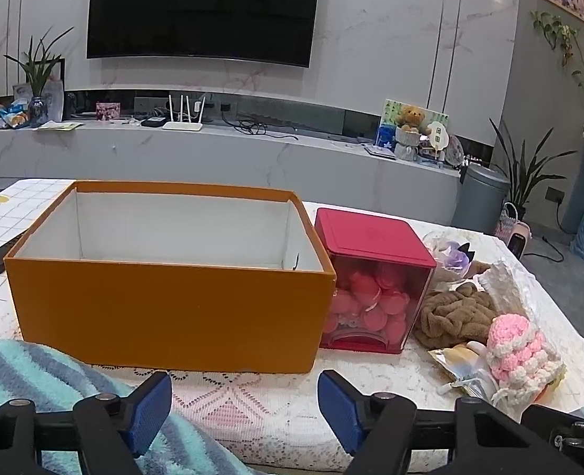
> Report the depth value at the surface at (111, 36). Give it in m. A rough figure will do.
It's roughly 1.74 metres from the lens.
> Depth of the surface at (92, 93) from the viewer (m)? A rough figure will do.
Roughly 1.99 metres.
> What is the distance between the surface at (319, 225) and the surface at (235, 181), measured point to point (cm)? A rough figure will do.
My estimate is 157 centimetres.
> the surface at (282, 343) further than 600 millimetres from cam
no
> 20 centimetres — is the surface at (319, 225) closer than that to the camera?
no
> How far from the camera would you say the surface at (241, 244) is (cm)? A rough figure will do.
Roughly 54 centimetres from the viewpoint.
